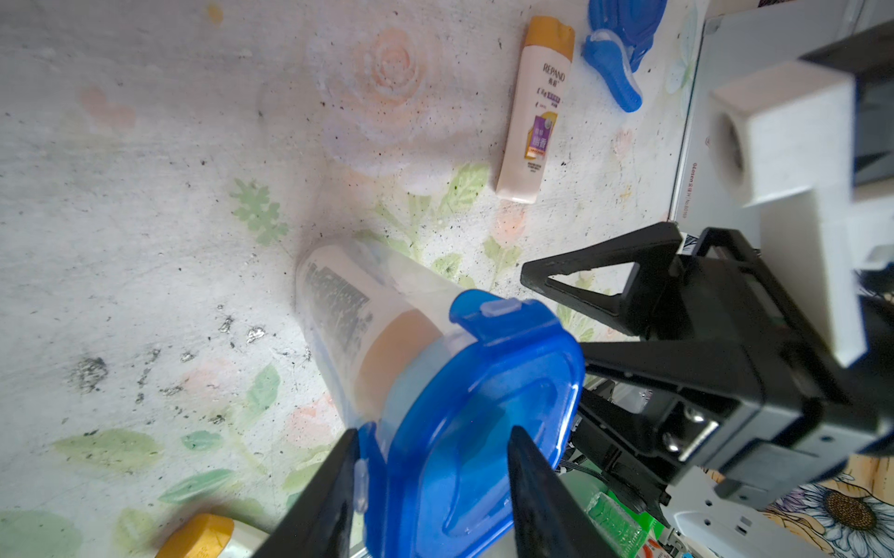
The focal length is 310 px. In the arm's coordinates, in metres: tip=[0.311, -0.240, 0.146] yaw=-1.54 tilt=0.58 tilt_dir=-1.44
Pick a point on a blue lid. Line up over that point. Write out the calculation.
Blue lid: at (439, 510)
Spot straight below the gripper: (437, 447)
Gap right in the image: about -0.005 m
Gap up in the image: about -0.012 m
Image right, in the arm's axes = (cos(yaw), sin(yaw)) = (cos(-1.54), sin(-1.54)) = (0.031, -1.000)
Image up, in the arm's axes = (-sin(yaw), cos(yaw)) = (1.000, 0.031)
Move = gap right * image right + gap up * image up = -0.005 * (0.031, -1.000) + (-0.012) * (1.000, 0.031) = (-0.012, 0.005) m
Goal = tip + move = (0.311, -0.240) + (-0.012, 0.005) = (0.299, -0.235) m
Length of the move = sqrt((-0.012)^2 + 0.005^2) = 0.013 m
Lined up before moving (within 0.02 m)? 0.013 < 0.02, so yes
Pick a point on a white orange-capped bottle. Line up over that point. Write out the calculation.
White orange-capped bottle: at (547, 53)
Spot straight below the gripper: (437, 447)
Gap right in the image: about 0.171 m
Gap up in the image: about 0.127 m
Image right, in the arm's axes = (cos(yaw), sin(yaw)) = (cos(-1.54), sin(-1.54)) = (0.031, -1.000)
Image up, in the arm's axes = (-sin(yaw), cos(yaw)) = (1.000, 0.031)
Move = gap right * image right + gap up * image up = 0.171 * (0.031, -1.000) + 0.127 * (1.000, 0.031) = (0.132, -0.167) m
Goal = tip + move = (0.311, -0.240) + (0.132, -0.167) = (0.443, -0.407) m
Length of the move = sqrt(0.132^2 + (-0.167)^2) = 0.213 m
Lined up before moving (within 0.02 m)? 0.213 >= 0.02, so no
